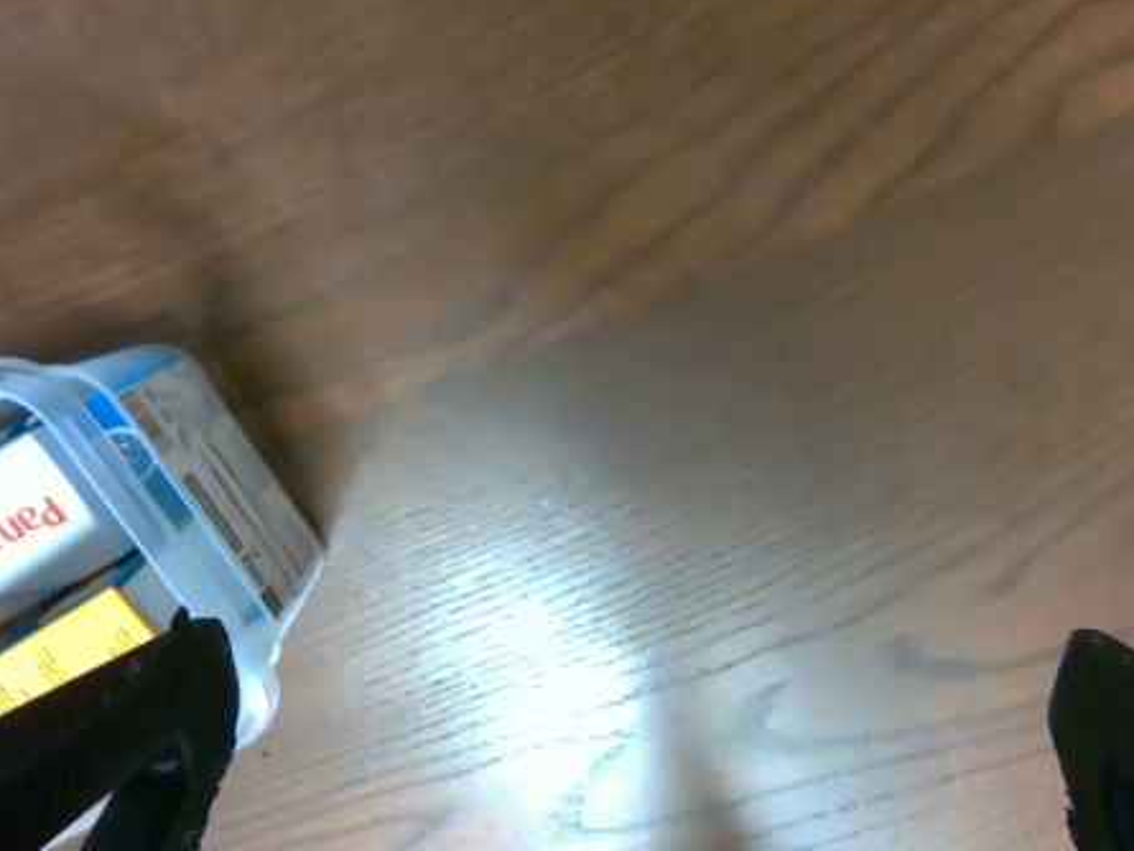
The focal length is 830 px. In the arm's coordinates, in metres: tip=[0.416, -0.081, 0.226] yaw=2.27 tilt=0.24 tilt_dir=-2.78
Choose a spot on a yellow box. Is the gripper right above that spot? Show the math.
Yellow box: pixel (103, 630)
Where the gripper would land: (596, 359)
Offset right in the image ≈ -0.152 m
Offset up in the image ≈ -0.068 m
Image right, in the arm's axes = (cos(yaw), sin(yaw)) = (cos(2.27), sin(2.27)) = (-0.644, 0.765)
Image up, in the arm's axes = (-sin(yaw), cos(yaw)) = (-0.765, -0.644)
Move = offset right × image right + offset up × image up = -0.152 × (-0.644, 0.765) + (-0.068) × (-0.765, -0.644) = (0.150, -0.072) m
Target = tip + move = (0.416, -0.081) + (0.150, -0.072) = (0.566, -0.153) m
Distance to move = √(0.150² + (-0.072)²) = 0.166 m
Lined up (within 0.02 m)? 0.166 ≥ 0.02, so no
